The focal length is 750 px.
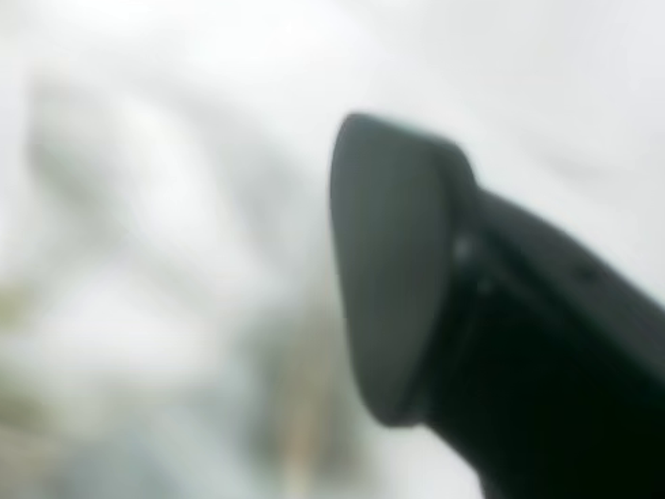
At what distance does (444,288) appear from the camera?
83 mm

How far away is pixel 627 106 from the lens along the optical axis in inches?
8.22

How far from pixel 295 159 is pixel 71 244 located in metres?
0.076

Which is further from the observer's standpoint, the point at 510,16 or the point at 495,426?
the point at 510,16

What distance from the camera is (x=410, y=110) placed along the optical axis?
21.7cm

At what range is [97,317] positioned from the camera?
0.220 m

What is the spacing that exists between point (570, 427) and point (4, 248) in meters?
0.201

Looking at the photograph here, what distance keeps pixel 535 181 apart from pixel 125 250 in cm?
11.4

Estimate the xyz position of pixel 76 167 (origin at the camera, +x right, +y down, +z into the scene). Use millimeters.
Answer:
(-83, -27, 233)

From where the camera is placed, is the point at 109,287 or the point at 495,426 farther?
the point at 109,287

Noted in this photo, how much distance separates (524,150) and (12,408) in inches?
6.47

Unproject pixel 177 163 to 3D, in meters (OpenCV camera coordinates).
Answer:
(-0.048, -0.026, 0.226)

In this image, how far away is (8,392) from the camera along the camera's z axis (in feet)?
0.722

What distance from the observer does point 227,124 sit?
0.740ft

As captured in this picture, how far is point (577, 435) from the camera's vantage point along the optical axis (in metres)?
0.075

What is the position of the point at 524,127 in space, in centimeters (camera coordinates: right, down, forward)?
(4.7, -3.2, 21.2)

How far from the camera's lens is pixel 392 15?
22.4 cm

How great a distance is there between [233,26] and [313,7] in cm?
2.5

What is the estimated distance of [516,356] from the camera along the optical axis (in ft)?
0.264

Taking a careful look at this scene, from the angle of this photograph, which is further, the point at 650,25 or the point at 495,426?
the point at 650,25

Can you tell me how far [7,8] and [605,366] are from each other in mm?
247
